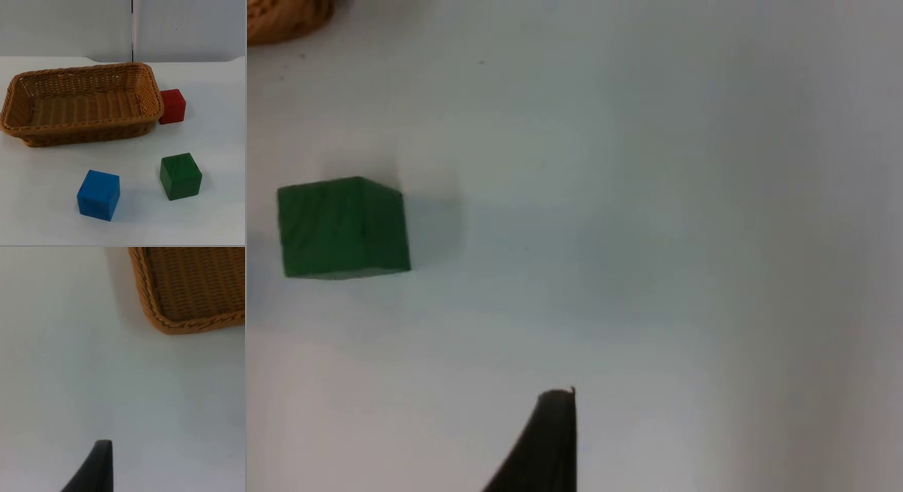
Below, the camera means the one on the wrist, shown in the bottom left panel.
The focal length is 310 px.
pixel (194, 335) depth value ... 0.408 meters
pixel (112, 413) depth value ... 0.372 meters
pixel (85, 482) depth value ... 0.083 meters
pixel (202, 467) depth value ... 0.364 meters
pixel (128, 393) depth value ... 0.380 meters
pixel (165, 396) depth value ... 0.383 meters
